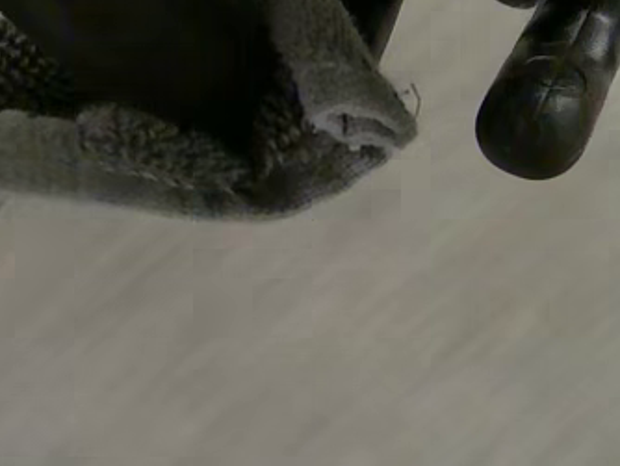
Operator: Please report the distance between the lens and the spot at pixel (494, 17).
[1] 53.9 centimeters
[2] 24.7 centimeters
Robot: [1]
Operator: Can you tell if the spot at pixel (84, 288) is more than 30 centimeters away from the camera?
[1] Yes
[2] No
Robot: [1]
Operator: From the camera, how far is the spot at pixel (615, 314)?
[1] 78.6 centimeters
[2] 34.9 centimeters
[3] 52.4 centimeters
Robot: [3]
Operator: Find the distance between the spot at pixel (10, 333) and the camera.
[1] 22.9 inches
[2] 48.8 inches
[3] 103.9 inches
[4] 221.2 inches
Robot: [1]
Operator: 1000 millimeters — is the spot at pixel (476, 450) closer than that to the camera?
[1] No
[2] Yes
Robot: [2]
